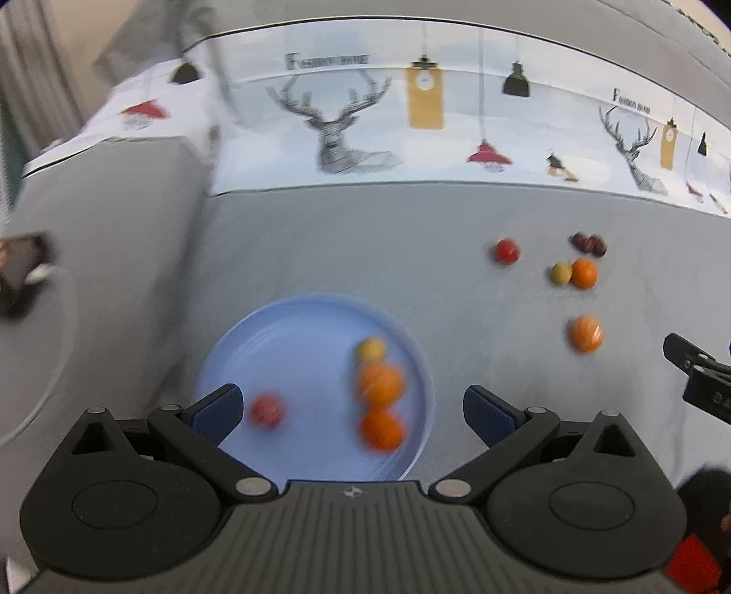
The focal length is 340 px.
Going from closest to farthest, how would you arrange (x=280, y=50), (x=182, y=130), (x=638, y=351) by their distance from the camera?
(x=638, y=351) < (x=182, y=130) < (x=280, y=50)

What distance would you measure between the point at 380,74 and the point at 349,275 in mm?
352

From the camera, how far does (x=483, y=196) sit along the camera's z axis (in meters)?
0.446

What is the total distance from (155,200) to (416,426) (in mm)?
324

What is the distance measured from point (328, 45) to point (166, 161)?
12.43 inches

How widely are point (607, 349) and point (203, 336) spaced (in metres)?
0.445

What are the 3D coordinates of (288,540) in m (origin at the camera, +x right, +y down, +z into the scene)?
(-0.011, 0.039, 0.046)

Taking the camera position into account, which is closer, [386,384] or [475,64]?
[386,384]

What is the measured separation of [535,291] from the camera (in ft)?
1.166

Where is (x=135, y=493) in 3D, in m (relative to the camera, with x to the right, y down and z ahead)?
(-0.044, 0.037, 0.049)

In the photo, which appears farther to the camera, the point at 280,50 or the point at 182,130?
the point at 280,50

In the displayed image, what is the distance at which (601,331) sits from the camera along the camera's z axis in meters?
0.298

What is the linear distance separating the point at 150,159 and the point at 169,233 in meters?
0.101

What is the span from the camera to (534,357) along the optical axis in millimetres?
310

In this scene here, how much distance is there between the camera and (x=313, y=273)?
0.374 m

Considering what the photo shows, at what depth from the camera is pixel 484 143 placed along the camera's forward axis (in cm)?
50.0

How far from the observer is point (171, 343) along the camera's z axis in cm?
29.6

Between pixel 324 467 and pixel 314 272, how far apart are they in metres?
0.209

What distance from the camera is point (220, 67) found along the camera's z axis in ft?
1.375

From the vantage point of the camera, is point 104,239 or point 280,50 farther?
point 280,50

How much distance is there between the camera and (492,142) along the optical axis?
0.500 m

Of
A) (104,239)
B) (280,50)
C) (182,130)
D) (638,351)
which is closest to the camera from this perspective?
(104,239)

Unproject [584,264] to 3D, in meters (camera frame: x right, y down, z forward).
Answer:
(0.278, -0.049, 0.346)
